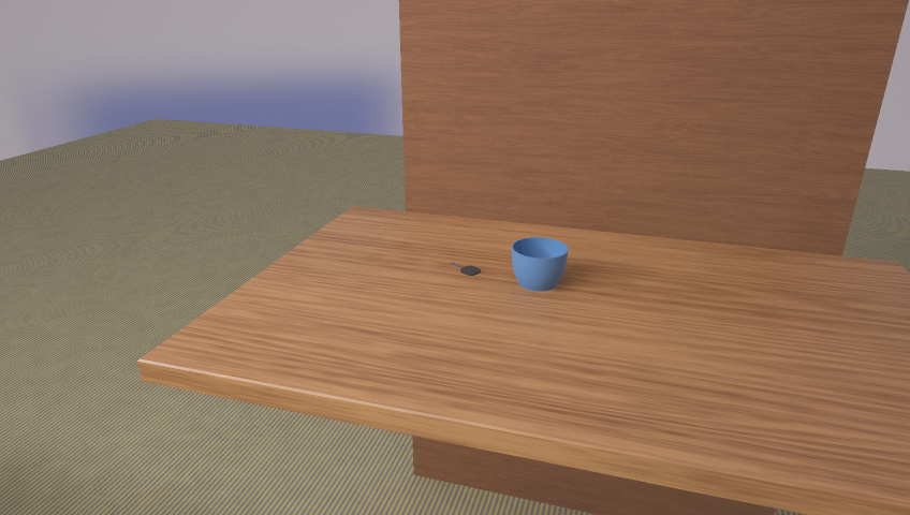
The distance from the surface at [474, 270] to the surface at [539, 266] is 4.5 inches.
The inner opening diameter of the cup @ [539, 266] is 2.9 inches.
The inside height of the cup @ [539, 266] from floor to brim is 2.0 inches.
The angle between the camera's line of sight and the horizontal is 23 degrees.
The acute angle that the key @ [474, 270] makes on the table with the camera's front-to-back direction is 48 degrees.
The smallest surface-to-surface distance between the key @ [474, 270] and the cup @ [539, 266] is 2.1 inches.
